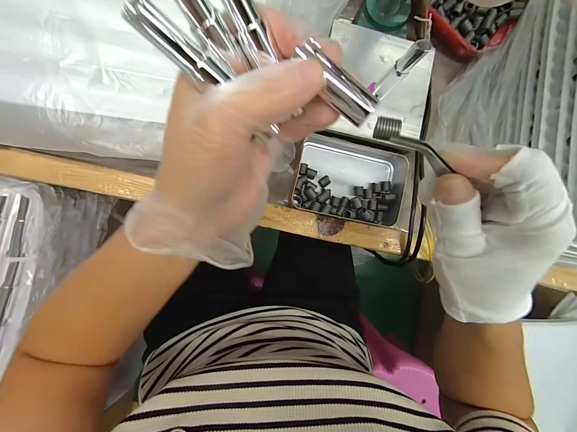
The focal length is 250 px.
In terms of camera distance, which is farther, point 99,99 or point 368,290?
point 368,290

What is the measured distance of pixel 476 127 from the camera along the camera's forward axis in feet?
1.103

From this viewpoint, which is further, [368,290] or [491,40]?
[368,290]

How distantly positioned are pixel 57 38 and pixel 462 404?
50.2 cm

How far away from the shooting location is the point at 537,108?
278 millimetres

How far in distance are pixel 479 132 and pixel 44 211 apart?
0.574 meters

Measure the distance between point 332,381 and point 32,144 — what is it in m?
0.313

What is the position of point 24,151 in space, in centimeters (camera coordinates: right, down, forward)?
(-27.6, -6.7, 26.3)

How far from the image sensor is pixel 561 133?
0.819 feet

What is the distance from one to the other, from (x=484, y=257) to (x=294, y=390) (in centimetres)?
19.3

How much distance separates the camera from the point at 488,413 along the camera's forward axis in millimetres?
248

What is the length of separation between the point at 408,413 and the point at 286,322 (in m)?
0.171

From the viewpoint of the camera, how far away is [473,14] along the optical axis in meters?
0.315

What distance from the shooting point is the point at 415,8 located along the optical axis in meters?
0.290

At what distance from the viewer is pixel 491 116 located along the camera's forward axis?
1.082 feet

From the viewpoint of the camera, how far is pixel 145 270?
17.6 centimetres

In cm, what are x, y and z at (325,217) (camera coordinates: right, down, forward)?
(4.5, 0.2, 29.9)

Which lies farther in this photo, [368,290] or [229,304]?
[368,290]

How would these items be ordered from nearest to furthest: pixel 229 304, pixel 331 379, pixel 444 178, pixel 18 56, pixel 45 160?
pixel 444 178
pixel 18 56
pixel 331 379
pixel 45 160
pixel 229 304

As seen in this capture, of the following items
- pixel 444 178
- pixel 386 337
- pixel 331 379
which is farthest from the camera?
pixel 386 337

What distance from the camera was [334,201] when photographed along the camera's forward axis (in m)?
0.313

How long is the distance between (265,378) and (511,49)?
1.564ft

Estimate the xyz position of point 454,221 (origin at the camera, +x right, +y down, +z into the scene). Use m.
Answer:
(0.099, 0.004, 0.150)
